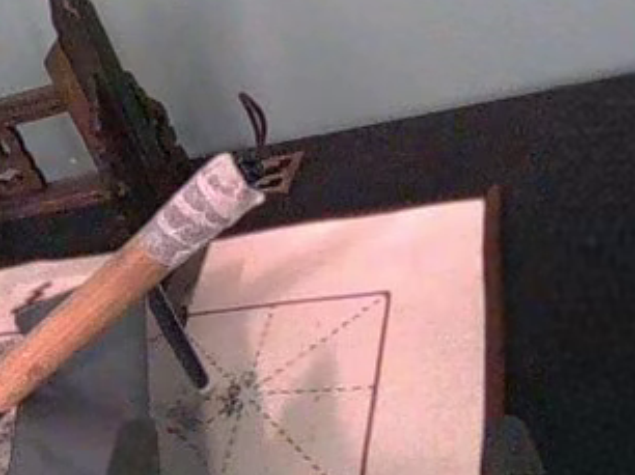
**the depth at pixel (77, 100), in m?**
0.330 m

**What's farther from the viewpoint: pixel (121, 386) or pixel (378, 291)?**
Pixel (378, 291)

**Pixel (399, 148) and pixel (15, 463): distance, in m?**
0.251 m

**Can you tell if pixel (108, 305) is more than 0.1 m away from the camera?**
Yes

**Is it pixel (15, 463) or pixel (297, 407) that's farther from the camera?**
Pixel (297, 407)

**How far away from the viewer does pixel (399, 148) sit, in m?**
0.415 m

